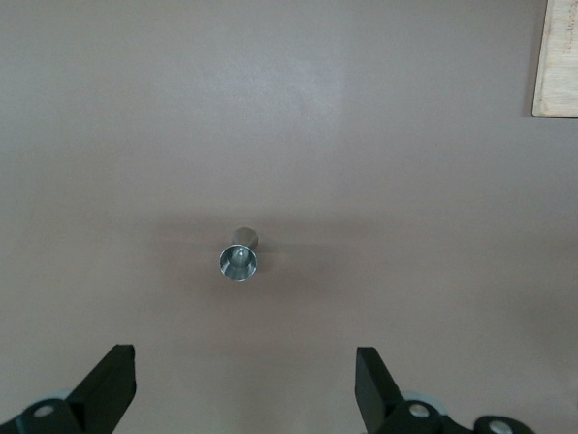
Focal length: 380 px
the jigger left or right of hand	left
the jigger camera depth	50 centimetres
